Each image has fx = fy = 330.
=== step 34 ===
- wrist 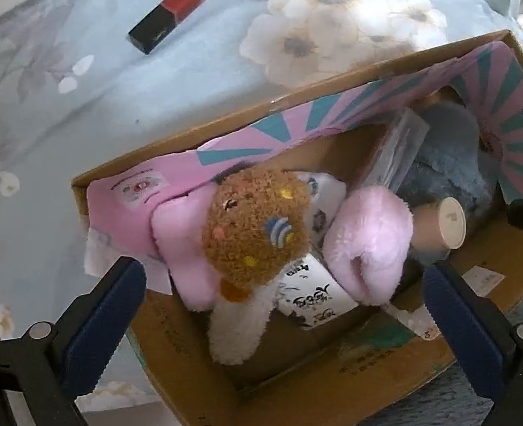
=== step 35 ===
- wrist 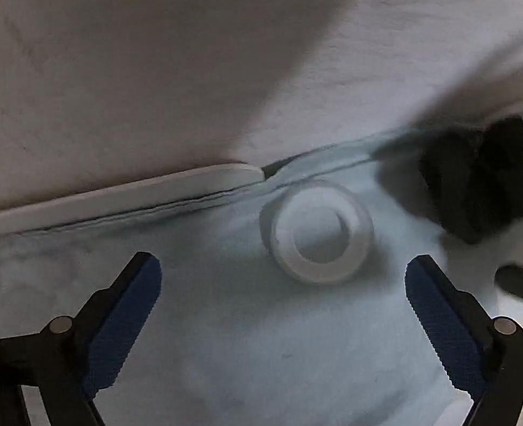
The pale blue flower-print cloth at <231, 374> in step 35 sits twelve centimetres from the camera.
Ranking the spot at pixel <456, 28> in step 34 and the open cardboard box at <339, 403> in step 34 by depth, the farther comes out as the spot at pixel <456, 28> in step 34.
